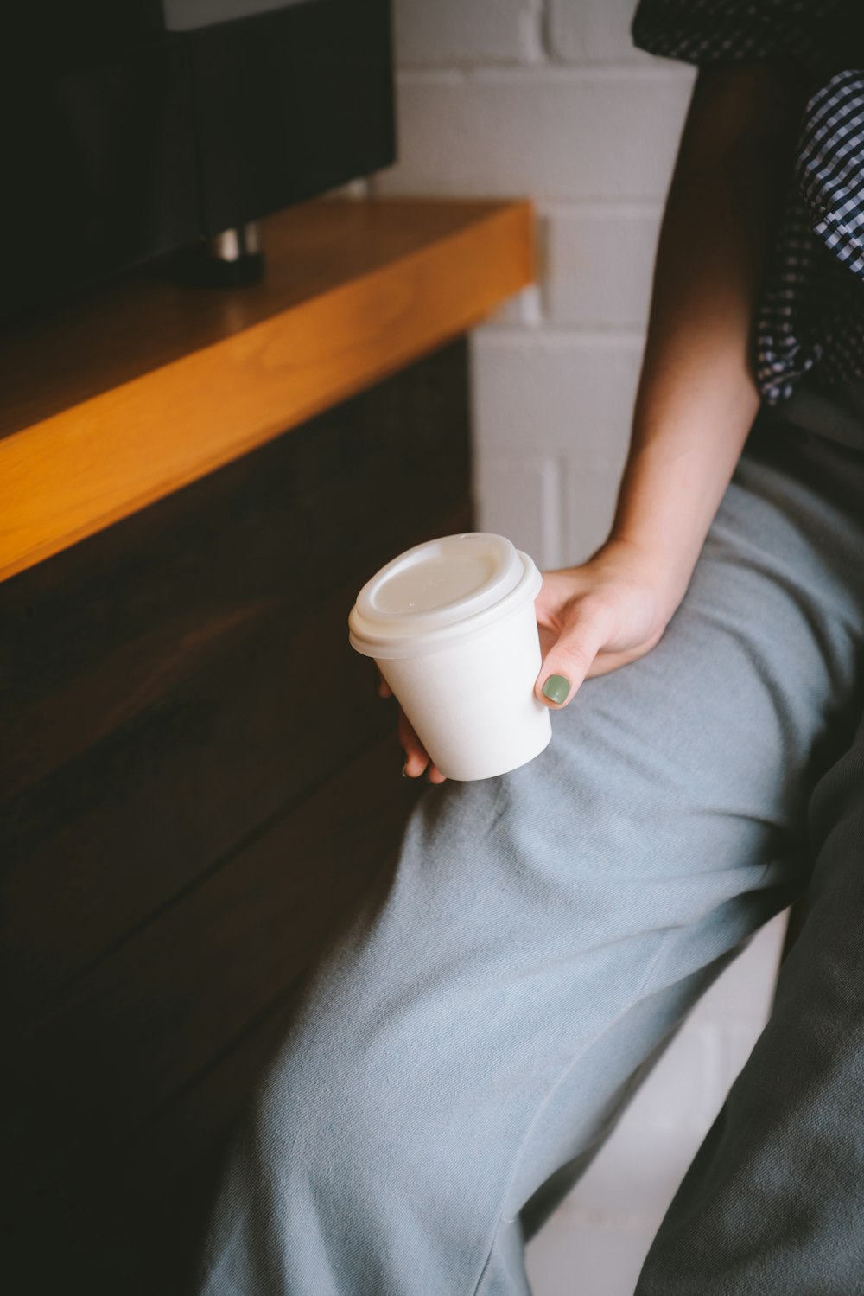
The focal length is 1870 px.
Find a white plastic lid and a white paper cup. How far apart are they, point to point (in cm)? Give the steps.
White plastic lid: at (439, 594), depth ≈ 74.3 cm
White paper cup: at (460, 651), depth ≈ 72.8 cm
Gap across the image ≈ 2.4 cm
Depth gap = 74.3 - 72.8 = 1.5 cm
Total distance = √(gap across the image² + depth gap²) = √(2.4² + 1.5²) = 2.8 cm
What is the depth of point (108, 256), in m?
0.951
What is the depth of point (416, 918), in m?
0.783
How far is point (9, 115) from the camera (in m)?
0.867
